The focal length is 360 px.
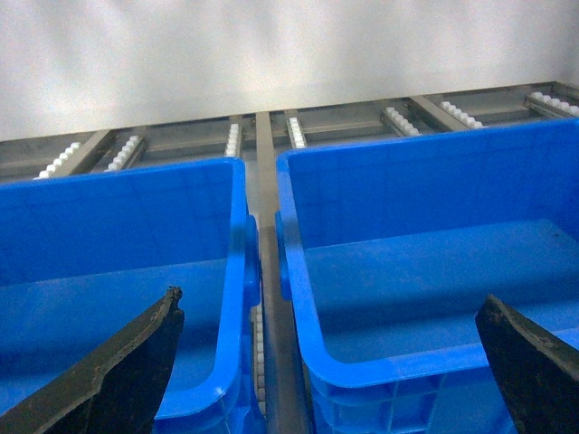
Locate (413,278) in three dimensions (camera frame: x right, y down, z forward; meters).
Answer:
(0.156, 0.071, 0.492)

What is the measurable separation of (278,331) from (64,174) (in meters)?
0.68

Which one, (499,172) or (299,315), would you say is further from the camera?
(499,172)

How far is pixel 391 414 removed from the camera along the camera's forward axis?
0.23m

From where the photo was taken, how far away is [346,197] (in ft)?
1.63

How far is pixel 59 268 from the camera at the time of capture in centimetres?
52.3

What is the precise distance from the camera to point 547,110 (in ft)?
3.45

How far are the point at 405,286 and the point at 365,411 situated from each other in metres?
0.26

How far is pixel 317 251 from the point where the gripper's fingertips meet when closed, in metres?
0.44

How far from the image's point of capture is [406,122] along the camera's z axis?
967 millimetres

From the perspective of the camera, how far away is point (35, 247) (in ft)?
1.63

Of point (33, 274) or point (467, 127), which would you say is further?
point (467, 127)

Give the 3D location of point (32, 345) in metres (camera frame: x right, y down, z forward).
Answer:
(-0.335, 0.151, 0.454)

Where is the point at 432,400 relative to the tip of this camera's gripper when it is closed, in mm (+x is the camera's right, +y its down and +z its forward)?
(77, 90, 132)

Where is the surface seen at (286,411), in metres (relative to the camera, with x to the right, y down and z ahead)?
(-0.012, 0.178, 0.345)

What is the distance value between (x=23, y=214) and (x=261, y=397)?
1.254 ft

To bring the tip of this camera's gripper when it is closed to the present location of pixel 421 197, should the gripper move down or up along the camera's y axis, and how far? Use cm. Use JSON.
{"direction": "up", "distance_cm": 6.3}

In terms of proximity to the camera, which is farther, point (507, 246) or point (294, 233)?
point (507, 246)

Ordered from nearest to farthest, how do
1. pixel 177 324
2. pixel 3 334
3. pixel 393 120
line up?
pixel 177 324 → pixel 3 334 → pixel 393 120

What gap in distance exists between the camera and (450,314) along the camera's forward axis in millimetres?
447

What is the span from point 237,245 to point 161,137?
86.6 cm

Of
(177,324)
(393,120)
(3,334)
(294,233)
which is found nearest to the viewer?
(177,324)

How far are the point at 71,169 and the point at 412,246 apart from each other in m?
0.77

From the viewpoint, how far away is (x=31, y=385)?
414 millimetres

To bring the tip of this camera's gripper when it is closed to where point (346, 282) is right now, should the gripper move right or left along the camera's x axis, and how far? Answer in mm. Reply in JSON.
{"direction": "right", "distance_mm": 56}

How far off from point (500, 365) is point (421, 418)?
0.19m

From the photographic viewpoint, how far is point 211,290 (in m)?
0.49
